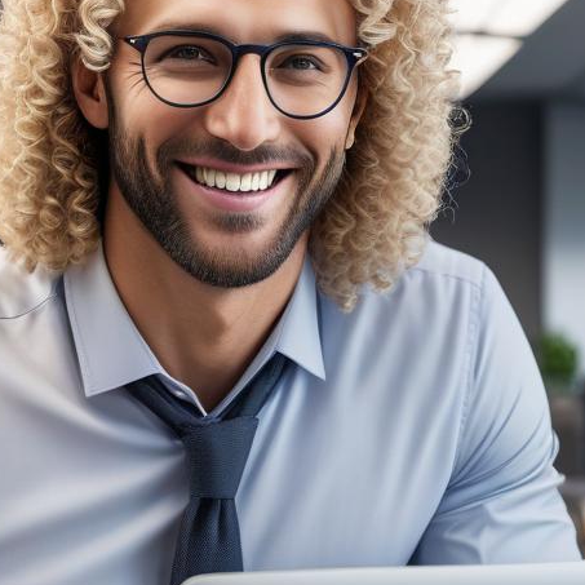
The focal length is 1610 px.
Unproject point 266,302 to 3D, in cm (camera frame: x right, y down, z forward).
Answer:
(-2, 1, 155)

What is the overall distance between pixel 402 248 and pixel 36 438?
1.43 feet

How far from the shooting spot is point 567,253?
11.6 metres

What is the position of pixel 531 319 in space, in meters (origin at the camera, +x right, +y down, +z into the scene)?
(1.76, 0.20, 11.92)

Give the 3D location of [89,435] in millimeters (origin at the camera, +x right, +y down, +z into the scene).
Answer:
(-184, 130, 1451)

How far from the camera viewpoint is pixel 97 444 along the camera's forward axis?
1.45m

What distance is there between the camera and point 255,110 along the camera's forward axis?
1.43 meters

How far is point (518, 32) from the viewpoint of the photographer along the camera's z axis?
892 cm

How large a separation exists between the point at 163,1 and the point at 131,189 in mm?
173

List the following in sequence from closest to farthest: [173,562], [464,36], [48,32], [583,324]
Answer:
[173,562]
[48,32]
[464,36]
[583,324]

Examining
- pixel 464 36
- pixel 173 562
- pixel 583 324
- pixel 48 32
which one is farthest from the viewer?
pixel 583 324

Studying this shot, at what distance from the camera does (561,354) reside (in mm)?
10926

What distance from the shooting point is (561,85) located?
37.0 feet

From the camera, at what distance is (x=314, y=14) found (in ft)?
4.90

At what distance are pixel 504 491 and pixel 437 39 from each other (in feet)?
1.57

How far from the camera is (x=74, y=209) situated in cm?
159

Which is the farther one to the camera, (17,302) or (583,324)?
(583,324)

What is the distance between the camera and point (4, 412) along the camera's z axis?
1.44m

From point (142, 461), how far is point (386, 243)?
0.36 m

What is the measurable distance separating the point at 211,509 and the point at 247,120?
1.12ft

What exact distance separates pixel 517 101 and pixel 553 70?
1.24 m

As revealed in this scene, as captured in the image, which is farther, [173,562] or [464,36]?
[464,36]

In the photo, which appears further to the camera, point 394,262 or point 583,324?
point 583,324
